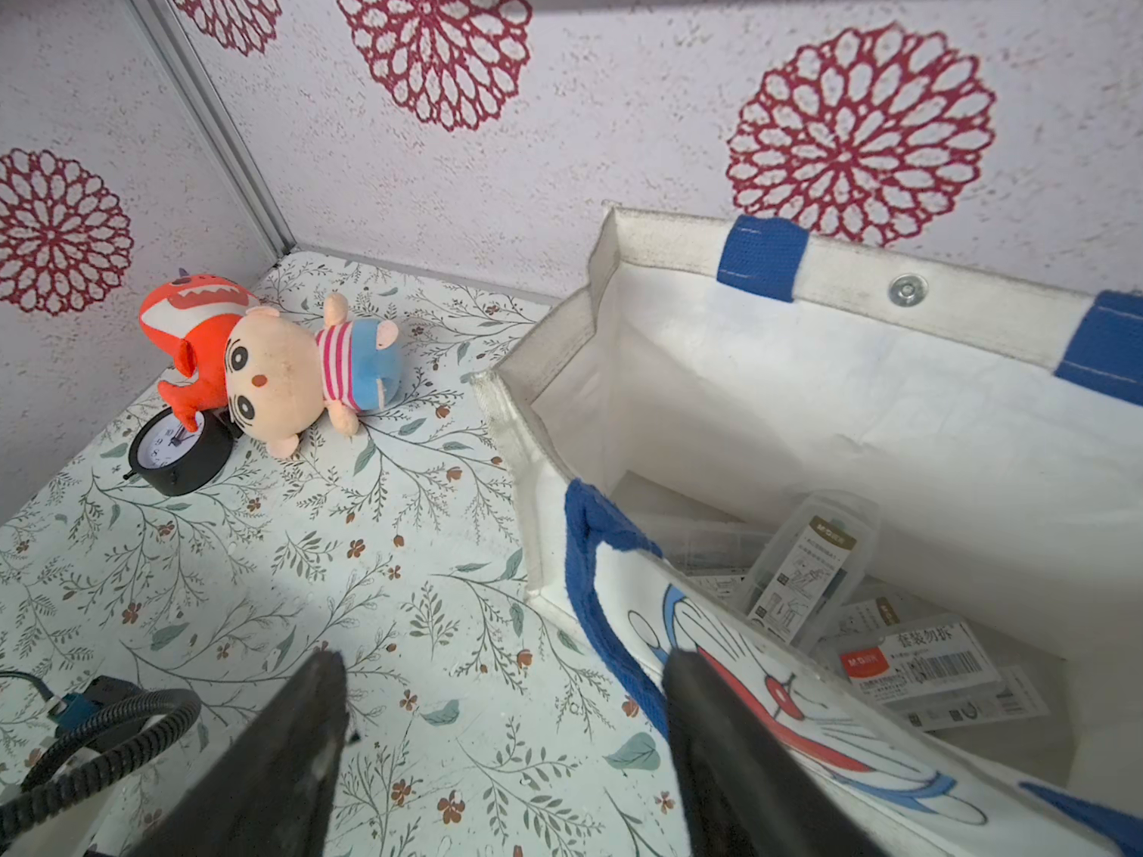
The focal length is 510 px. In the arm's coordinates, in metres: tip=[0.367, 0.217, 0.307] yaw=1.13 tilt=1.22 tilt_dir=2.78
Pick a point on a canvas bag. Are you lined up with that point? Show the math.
Canvas bag: at (1029, 414)
Going straight down, the gripper lands at: (607, 835)
Error right in the image ~ 0.208 m
Error up in the image ~ 0.118 m
Image right, in the arm's axes = (cos(yaw), sin(yaw)) = (cos(1.13), sin(1.13)) = (0.427, 0.904)
Image up, in the arm's axes = (-sin(yaw), cos(yaw)) = (-0.904, 0.427)
Move = error right * image right + error up * image up = 0.208 * (0.427, 0.904) + 0.118 * (-0.904, 0.427) = (-0.018, 0.238) m
Goal = tip + move = (0.367, 0.217) + (-0.018, 0.238) = (0.349, 0.455) m
Length of the move = sqrt((-0.018)**2 + 0.238**2) = 0.239 m
Lined up (within 0.02 m)? 0.239 >= 0.02, so no
